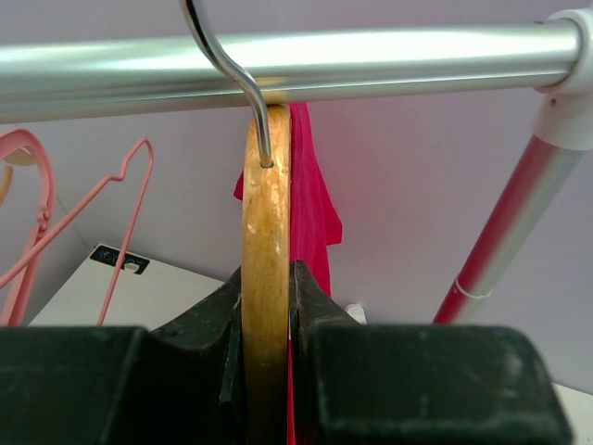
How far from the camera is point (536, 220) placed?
0.165 m

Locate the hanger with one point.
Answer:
(267, 279)

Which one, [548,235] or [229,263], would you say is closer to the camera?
[548,235]

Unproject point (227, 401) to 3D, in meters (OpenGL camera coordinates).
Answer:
(-0.012, -0.034, -0.069)

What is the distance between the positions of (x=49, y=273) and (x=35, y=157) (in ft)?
1.274

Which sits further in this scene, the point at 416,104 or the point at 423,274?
the point at 423,274

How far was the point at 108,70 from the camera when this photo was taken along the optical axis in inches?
3.72

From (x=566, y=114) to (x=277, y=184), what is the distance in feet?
0.380

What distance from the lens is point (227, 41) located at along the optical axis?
96 millimetres

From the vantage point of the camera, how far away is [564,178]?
0.148 meters

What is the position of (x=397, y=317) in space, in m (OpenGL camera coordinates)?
(0.173, -0.146, -0.581)

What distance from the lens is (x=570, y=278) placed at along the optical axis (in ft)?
1.365

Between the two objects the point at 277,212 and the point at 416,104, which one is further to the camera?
the point at 416,104

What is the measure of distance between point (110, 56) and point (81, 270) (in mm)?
661

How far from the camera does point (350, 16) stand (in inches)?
12.03

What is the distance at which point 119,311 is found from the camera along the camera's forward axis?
60.1 centimetres

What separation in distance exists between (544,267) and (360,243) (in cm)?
21.4

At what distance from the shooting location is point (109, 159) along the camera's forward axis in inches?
20.72
